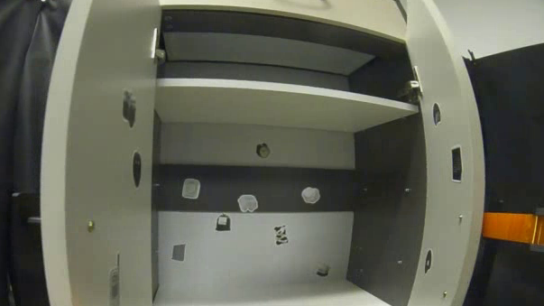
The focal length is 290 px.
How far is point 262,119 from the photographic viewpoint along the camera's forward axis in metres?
0.611

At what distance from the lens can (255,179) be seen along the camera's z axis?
0.648 metres

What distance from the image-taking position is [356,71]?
697 mm

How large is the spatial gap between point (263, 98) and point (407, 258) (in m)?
0.410

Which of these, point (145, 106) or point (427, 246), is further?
point (427, 246)

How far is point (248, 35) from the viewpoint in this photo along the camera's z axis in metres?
0.532

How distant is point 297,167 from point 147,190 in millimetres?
421

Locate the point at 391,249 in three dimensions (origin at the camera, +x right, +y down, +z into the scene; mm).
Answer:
(254, 204, 523)

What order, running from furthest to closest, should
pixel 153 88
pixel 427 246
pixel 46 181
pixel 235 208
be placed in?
pixel 235 208, pixel 427 246, pixel 153 88, pixel 46 181

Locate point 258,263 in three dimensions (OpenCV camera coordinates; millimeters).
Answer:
(-22, 286, 623)

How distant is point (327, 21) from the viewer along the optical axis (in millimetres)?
463

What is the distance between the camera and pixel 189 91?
423mm

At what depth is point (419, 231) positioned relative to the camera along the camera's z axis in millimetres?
451

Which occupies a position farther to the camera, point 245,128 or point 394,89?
point 245,128

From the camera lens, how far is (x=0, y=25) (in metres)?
0.417

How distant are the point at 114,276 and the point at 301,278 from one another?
568 millimetres

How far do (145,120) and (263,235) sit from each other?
439 mm

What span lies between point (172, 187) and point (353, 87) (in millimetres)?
530

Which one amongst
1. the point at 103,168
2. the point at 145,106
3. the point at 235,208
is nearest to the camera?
the point at 103,168

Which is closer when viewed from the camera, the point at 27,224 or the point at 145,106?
the point at 145,106

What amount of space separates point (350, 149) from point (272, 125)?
0.216m

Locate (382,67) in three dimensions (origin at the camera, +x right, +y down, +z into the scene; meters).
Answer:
(0.256, -0.218, 0.588)

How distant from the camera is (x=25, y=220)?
1.716 feet
